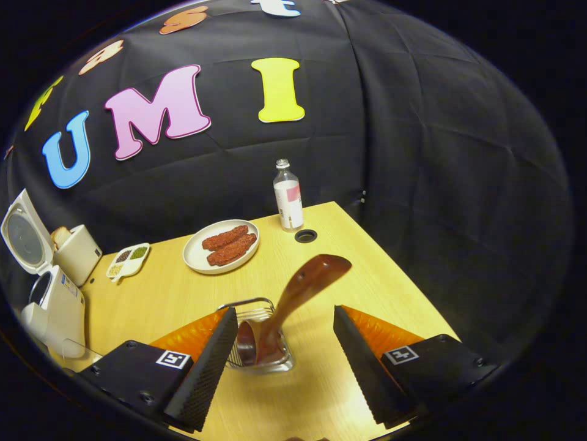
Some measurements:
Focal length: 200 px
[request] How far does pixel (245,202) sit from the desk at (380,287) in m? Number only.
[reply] 0.550
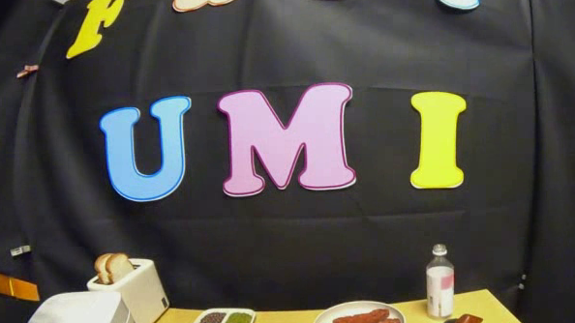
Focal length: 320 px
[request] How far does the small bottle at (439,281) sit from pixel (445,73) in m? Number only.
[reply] 0.685
